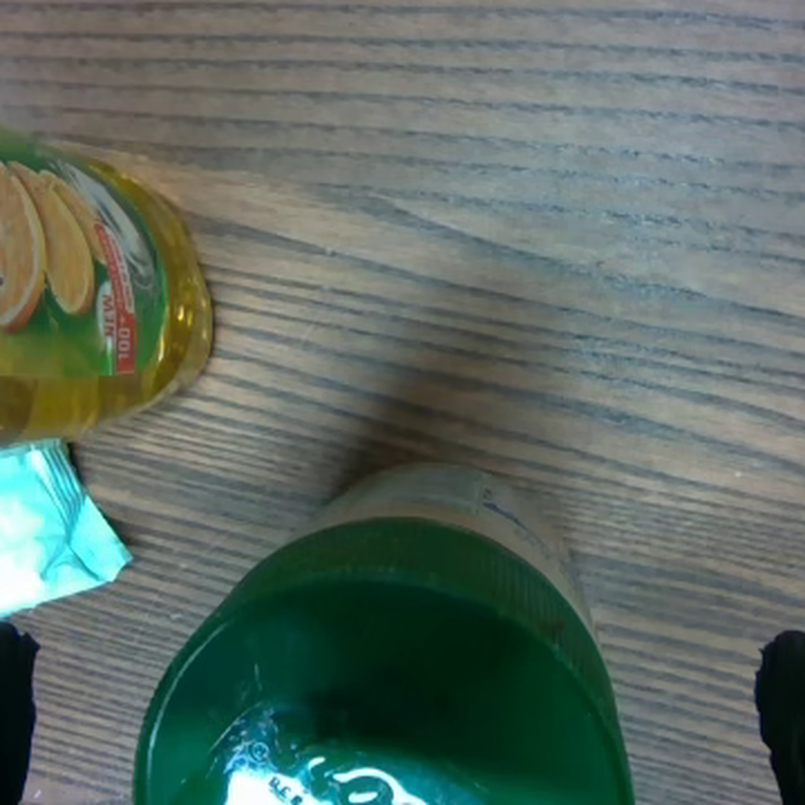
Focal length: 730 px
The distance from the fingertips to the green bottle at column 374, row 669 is 0.8 cm.
